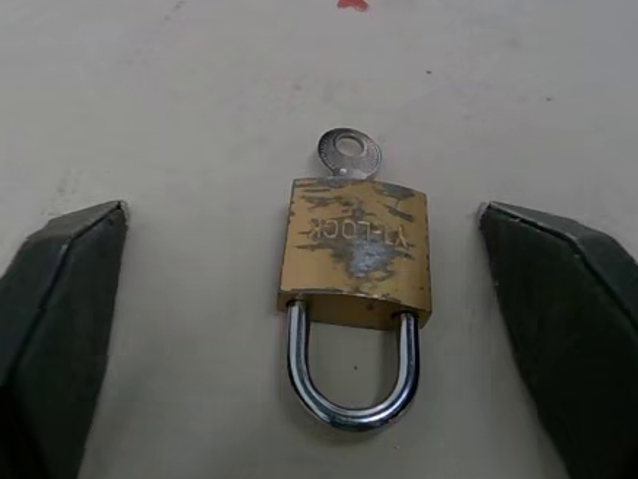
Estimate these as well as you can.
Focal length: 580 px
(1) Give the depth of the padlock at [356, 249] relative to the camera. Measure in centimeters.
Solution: around 9.2cm
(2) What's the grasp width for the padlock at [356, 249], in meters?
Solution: around 0.023m
